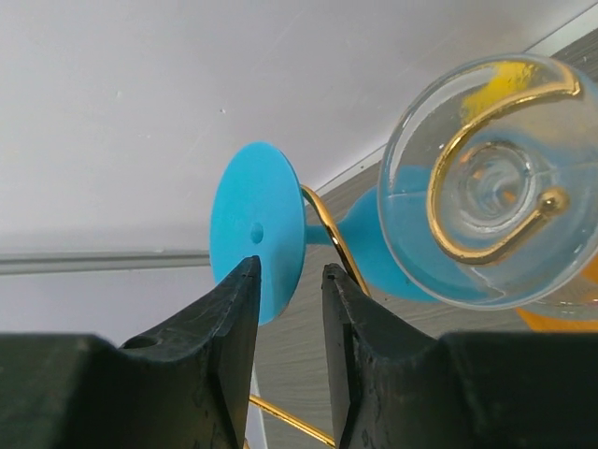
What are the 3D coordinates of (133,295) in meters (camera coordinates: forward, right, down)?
(0.784, -0.324, 0.138)

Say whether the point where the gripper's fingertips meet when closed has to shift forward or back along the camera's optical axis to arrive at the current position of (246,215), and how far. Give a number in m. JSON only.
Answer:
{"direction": "forward", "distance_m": 0.021}

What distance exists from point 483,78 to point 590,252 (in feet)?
0.144

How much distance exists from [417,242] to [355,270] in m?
0.045

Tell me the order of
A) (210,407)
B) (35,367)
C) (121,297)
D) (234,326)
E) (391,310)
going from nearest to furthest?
1. (35,367)
2. (210,407)
3. (234,326)
4. (391,310)
5. (121,297)

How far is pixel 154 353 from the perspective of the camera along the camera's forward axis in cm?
6.6

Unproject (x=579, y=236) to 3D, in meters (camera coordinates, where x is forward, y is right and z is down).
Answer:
(0.075, 0.053, 0.002)

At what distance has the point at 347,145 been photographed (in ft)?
1.787

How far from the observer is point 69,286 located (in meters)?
0.722

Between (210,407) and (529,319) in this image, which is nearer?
(210,407)

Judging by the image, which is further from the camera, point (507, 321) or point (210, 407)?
point (507, 321)

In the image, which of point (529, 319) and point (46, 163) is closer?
point (529, 319)

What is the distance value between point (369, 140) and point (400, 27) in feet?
0.641

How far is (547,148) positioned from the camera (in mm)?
81

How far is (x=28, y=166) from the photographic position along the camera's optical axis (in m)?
0.439

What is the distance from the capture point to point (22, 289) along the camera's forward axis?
67.8 centimetres

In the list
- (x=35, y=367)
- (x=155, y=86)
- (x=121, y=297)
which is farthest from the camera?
(x=121, y=297)

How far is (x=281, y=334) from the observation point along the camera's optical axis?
2.375 ft

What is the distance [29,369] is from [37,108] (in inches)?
15.99

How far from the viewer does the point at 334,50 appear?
0.366 metres

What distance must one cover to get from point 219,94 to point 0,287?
21.51 inches

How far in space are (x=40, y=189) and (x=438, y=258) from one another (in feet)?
1.730

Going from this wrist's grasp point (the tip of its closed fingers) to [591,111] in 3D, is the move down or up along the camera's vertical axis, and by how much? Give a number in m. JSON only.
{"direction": "up", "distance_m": 0.038}

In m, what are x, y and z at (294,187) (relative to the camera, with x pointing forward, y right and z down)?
(0.144, -0.002, -0.013)

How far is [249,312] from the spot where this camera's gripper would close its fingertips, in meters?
0.037

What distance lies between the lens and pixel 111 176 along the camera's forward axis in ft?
1.627

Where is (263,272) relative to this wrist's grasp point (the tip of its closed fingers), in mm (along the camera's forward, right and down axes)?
(8, -10, 1)
